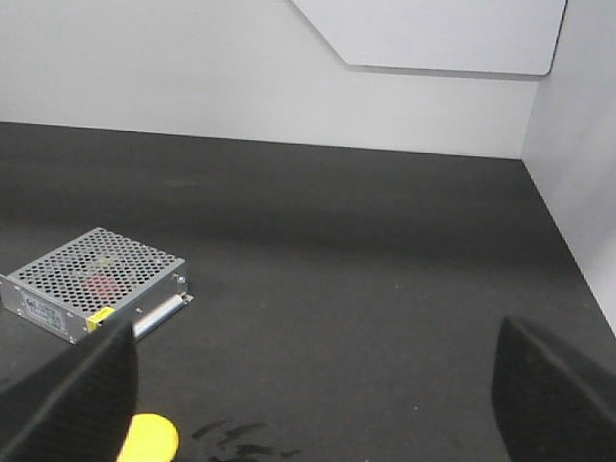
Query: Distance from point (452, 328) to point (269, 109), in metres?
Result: about 0.459 metres
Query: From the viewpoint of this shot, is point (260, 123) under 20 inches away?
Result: nope
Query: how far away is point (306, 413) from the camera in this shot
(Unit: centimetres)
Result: about 41.0 centimetres
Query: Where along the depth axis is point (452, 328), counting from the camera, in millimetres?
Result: about 493 millimetres
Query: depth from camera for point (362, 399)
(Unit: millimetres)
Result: about 423 millimetres
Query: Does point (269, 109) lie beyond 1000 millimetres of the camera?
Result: nope
